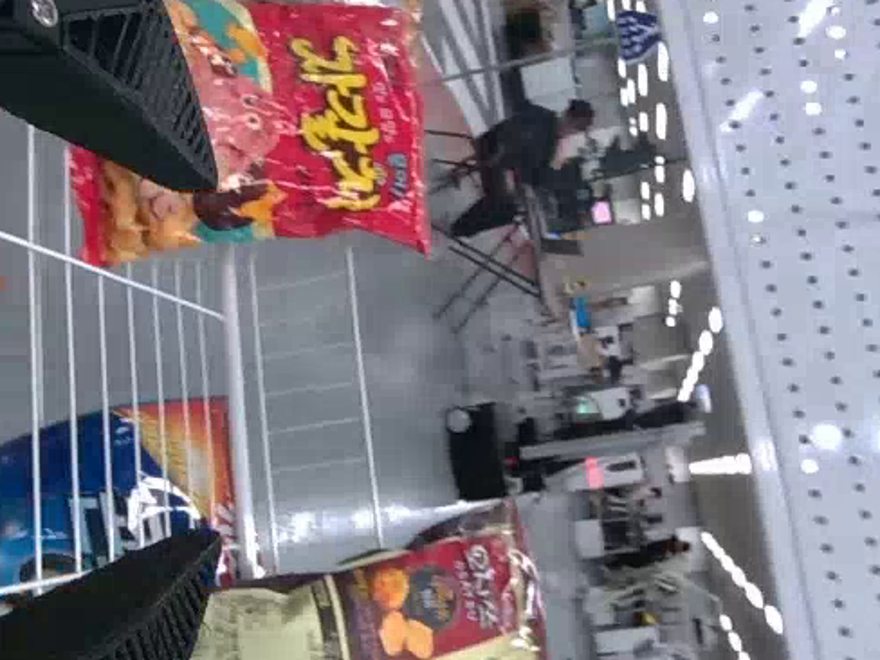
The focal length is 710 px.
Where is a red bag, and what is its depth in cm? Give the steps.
Pixel: (305, 87)
Opposite edges: (243, 6), (253, 239)
Apparent span = √((253 − 243)² + (239 − 6)²) = 233 px
Actual span ≈ 14.9 cm
Depth = focal length × actual span / apparent span = 710 × 14.9 / 233 = 45.4 cm
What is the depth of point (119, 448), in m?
0.441
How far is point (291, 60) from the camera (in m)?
0.446
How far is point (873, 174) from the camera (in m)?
0.445
